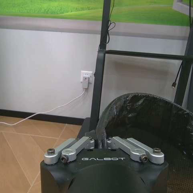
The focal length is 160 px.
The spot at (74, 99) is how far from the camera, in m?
It's 1.218 metres away.

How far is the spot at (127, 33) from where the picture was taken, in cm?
Maybe 107.4 centimetres.

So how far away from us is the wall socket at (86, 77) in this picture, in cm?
That's 113.8 centimetres.

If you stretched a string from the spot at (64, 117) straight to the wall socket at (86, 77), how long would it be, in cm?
It comes to 37.2 centimetres.

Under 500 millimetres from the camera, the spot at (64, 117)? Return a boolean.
False

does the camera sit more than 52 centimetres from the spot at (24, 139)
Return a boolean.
True

